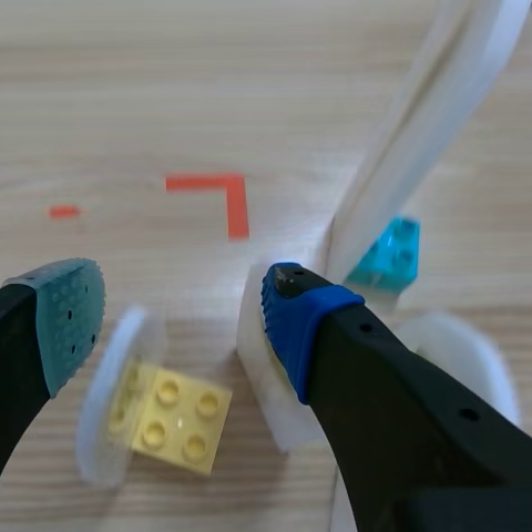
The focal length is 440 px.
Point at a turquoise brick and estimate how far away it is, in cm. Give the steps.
Location: (386, 268)
Opposite edges: (374, 288), (420, 228)
Size in the image = √((420 - 374)² + (288 - 228)²) = 76 px
True size ≈ 3.6 cm
Depth = focal length · true size / size in the image = 440 · 3.6 / 76 = 20.8 cm
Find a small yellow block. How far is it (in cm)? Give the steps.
Location: (182, 421)
Opposite edges: (169, 461), (194, 379)
Size in the image = √((194 - 169)² + (461 - 379)²) = 86 px
True size ≈ 3.4 cm
Depth = focal length · true size / size in the image = 440 · 3.4 / 86 = 17.4 cm
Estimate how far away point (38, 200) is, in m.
0.24
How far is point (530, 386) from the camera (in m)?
0.20
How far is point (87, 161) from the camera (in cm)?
25.3
